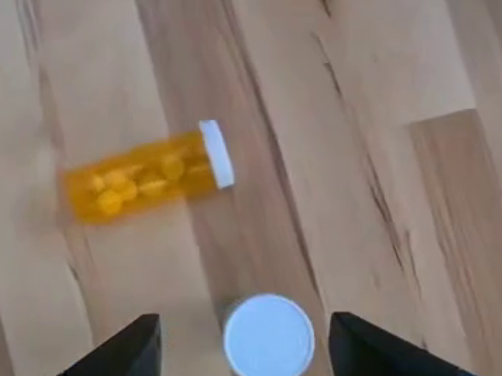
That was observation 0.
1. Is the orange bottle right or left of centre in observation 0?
left
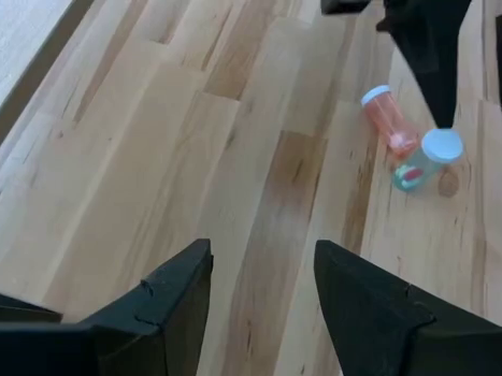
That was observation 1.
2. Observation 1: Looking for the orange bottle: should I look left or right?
right
